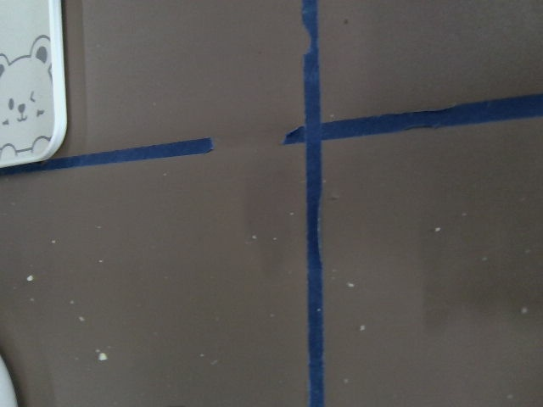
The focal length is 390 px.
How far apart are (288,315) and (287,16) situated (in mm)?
177

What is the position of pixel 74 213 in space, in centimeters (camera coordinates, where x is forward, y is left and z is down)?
(33.5, 16.9, 0.9)

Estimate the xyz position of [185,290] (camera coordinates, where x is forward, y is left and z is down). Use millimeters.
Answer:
(276, 61, 62)

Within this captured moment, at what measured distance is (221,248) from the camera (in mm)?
259

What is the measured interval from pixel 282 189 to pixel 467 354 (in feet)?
0.421

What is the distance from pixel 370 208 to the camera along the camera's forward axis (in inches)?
8.25

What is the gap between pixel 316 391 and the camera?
0.748ft

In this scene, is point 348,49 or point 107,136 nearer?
point 348,49

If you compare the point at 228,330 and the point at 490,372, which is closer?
the point at 490,372

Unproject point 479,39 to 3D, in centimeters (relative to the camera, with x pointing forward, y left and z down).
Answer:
(18.2, -9.6, -7.6)

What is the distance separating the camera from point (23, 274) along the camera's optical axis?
376 mm

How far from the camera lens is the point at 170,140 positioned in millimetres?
278

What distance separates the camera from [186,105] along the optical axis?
270 millimetres

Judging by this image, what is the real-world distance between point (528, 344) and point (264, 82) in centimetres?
19.3

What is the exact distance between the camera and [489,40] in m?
0.180

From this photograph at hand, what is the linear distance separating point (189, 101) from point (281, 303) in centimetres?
14.8

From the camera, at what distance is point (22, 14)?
0.359 meters

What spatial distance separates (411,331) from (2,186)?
1.305ft

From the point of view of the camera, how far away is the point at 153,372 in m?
0.293

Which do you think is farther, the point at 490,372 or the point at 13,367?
the point at 13,367

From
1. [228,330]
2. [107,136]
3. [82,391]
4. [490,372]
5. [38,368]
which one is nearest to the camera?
[490,372]

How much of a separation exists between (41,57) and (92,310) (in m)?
0.226

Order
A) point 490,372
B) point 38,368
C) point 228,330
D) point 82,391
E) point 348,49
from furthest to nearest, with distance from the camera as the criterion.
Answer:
point 38,368 → point 82,391 → point 228,330 → point 348,49 → point 490,372
